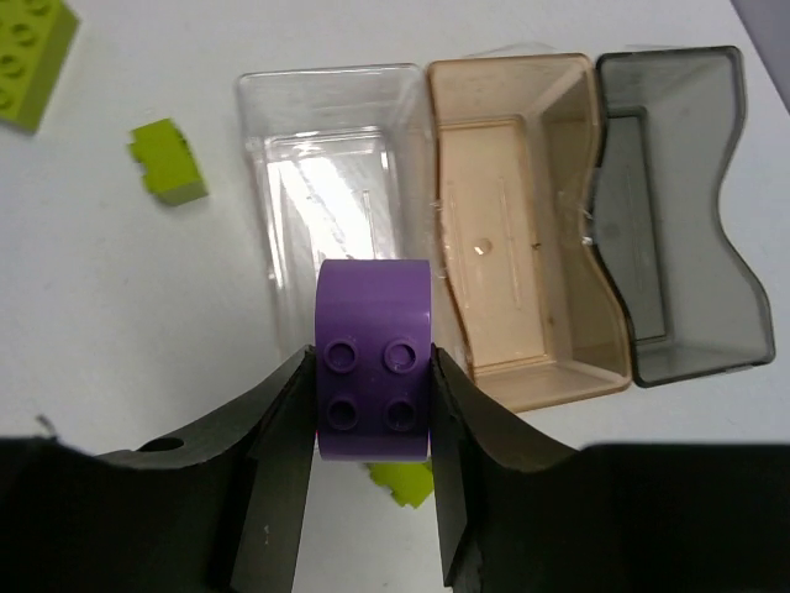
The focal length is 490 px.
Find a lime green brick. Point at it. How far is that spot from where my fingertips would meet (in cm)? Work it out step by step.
Where the fingertips would meet: at (374, 357), depth ≈ 14.9 cm
Lime green brick: at (170, 178), depth ≈ 22.5 cm
Ahead = object depth - fingertip depth = 22.5 - 14.9 = 7.6 cm
Right of the fingertips ≈ -9.9 cm
Down from the fingertips ≈ -7.5 cm
Distance = sqrt(ahead^2 + right^2 + down^2) = sqrt(7.6^2 + (-9.9)^2 + (-7.5)^2) = 14.6 cm
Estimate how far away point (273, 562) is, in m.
0.090
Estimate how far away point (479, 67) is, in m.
0.217
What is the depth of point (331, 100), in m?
0.230
